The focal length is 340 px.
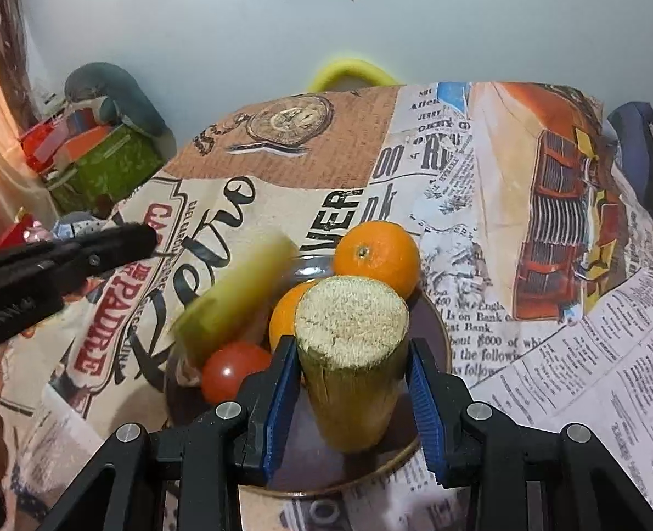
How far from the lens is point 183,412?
0.19m

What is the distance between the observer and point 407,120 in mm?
403

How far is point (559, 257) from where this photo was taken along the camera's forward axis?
0.22m

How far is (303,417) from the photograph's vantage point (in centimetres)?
19.0

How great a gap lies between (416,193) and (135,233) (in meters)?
0.25

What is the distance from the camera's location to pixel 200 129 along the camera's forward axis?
1.37 meters

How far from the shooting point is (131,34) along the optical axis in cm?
104.7

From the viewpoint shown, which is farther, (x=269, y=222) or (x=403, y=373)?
(x=269, y=222)

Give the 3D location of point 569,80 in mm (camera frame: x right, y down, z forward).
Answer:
(850, -664, 842)

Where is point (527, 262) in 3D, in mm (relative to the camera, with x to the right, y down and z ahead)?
(152, -2, 225)

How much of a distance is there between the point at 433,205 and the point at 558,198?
0.12 m

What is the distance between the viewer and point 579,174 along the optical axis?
0.26 meters

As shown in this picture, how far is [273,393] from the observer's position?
0.09m

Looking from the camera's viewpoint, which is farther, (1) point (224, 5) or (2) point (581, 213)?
(1) point (224, 5)

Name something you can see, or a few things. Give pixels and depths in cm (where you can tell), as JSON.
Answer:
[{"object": "dark plate", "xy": [434, 334]}, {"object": "red tomato", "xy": [233, 370], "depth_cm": 17.7}]

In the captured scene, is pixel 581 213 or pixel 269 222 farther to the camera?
pixel 269 222

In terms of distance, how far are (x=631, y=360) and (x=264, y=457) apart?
21.9cm

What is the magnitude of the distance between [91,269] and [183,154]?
0.42 meters
